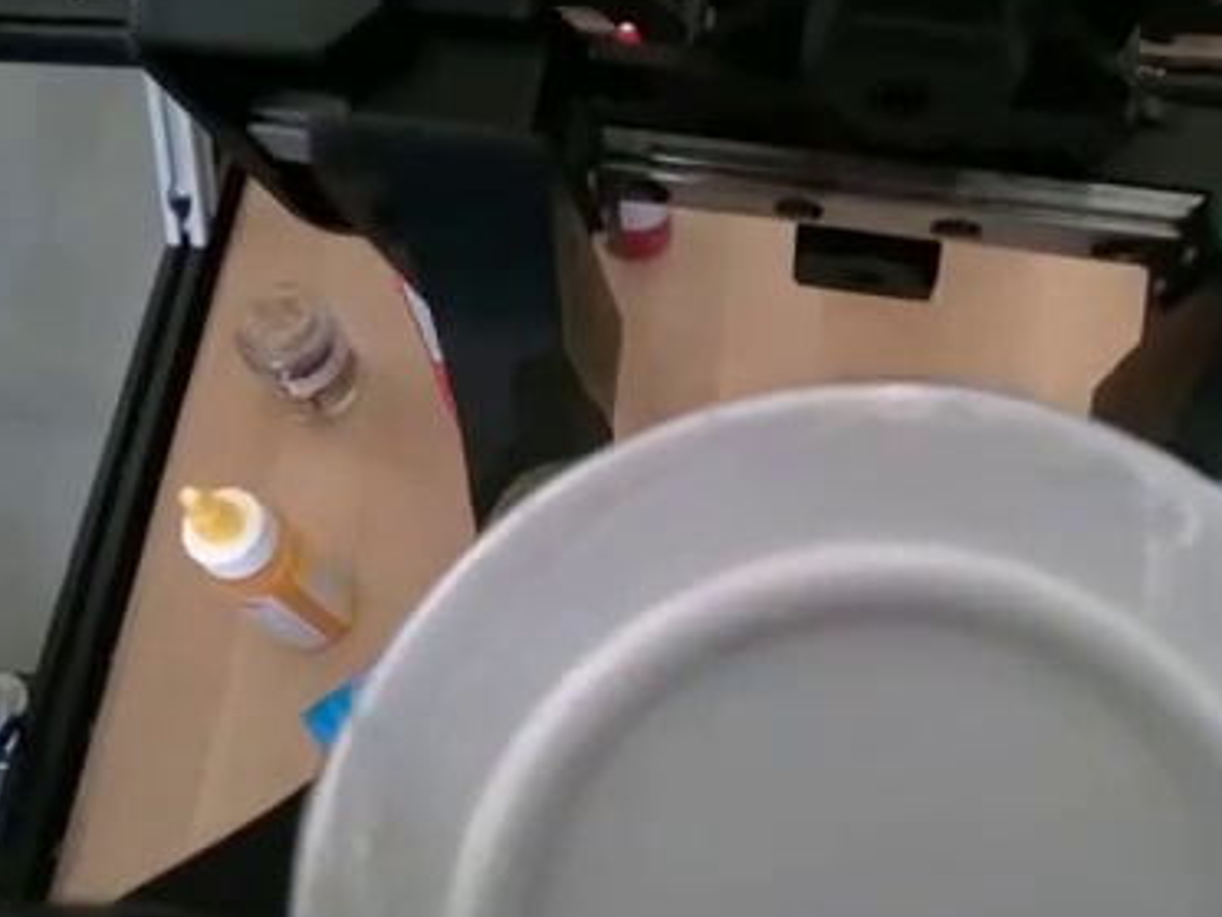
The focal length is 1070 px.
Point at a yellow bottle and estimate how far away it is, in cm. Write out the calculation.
Position in the image: (290, 586)
Endpoints: (236, 597), (290, 526)
Size in the image = √((290 - 236)² + (597 - 526)²) = 89 px
Real size ≈ 2.9 cm
Distance = focal length · real size / size in the image = 1070 · 2.9 / 89 = 34.9 cm
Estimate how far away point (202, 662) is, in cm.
43.0
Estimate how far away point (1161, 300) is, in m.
0.13
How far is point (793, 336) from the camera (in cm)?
47.7
